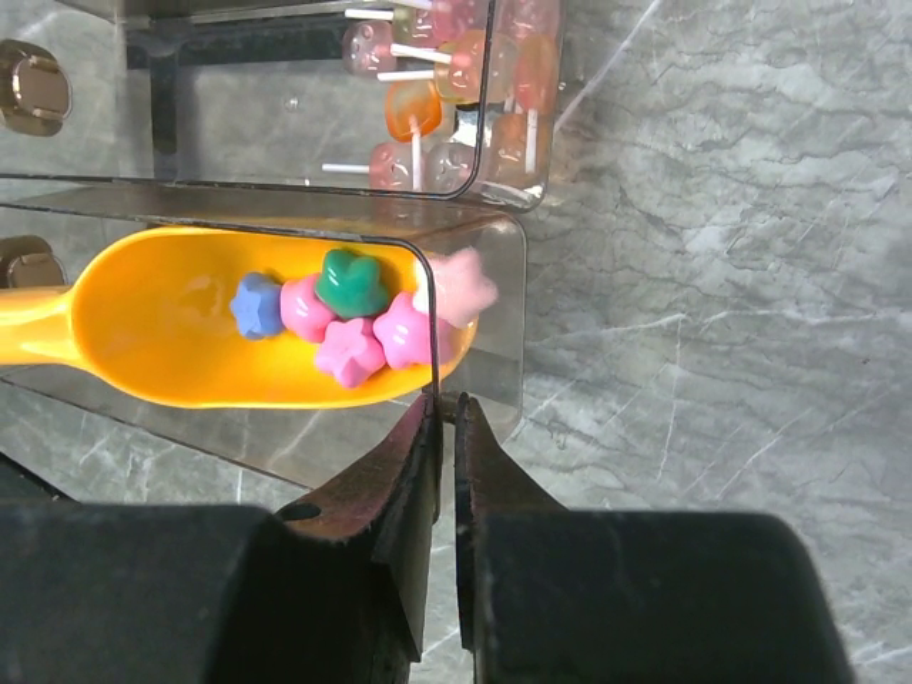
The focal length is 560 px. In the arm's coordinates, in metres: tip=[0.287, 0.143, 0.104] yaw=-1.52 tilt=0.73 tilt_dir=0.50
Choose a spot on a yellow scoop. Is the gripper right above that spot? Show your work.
Yellow scoop: pixel (144, 321)
Going straight down, the gripper lands at: (537, 336)
Error right in the image ≈ -0.105 m
Error up in the image ≈ 0.016 m
Image right, in the arm's axes = (cos(yaw), sin(yaw)) = (cos(-1.52), sin(-1.52)) = (0.051, -0.999)
Image up, in the arm's axes = (-sin(yaw), cos(yaw)) = (0.999, 0.051)
Move = error right · image right + error up · image up = -0.105 · (0.051, -0.999) + 0.016 · (0.999, 0.051) = (0.011, 0.106) m
Target = tip + move = (0.287, 0.143) + (0.011, 0.106) = (0.298, 0.249) m
Distance to move = √(0.011² + 0.106²) = 0.107 m
Lined up (within 0.02 m)? 0.107 ≥ 0.02, so no
